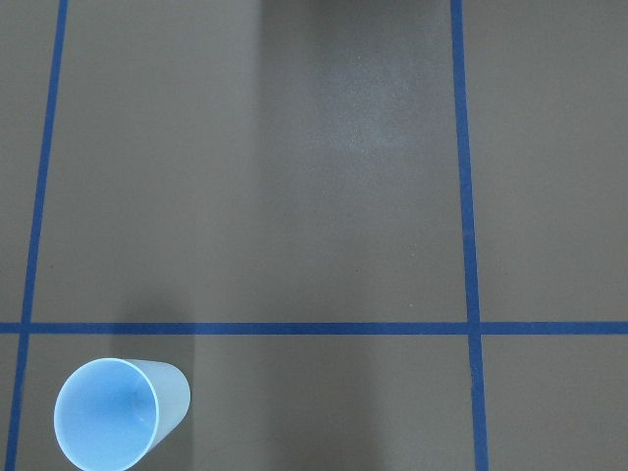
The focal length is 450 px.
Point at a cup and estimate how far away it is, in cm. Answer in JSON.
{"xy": [119, 406], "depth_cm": 38.1}
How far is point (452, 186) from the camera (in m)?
0.391
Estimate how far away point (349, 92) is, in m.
0.417
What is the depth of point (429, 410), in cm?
36.4
